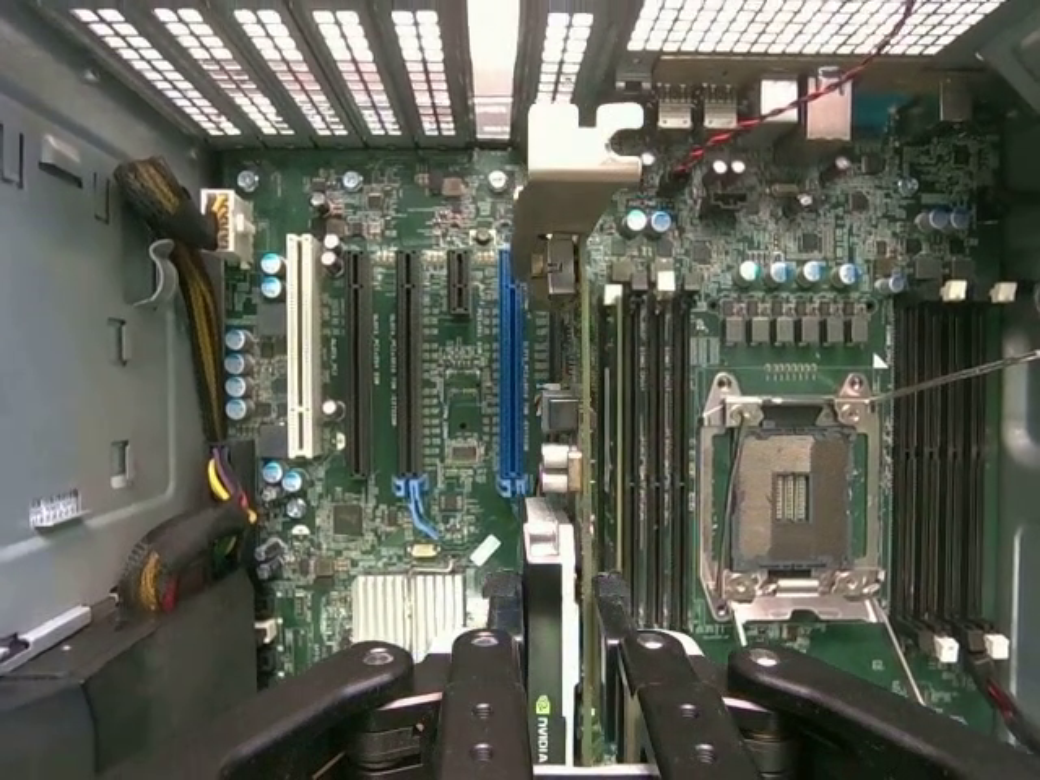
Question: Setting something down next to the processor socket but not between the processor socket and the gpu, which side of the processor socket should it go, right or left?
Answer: right

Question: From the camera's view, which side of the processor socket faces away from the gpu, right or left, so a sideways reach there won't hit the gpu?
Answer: right

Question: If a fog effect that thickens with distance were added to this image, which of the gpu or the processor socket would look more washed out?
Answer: the processor socket

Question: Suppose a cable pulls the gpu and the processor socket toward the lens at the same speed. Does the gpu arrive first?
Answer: yes

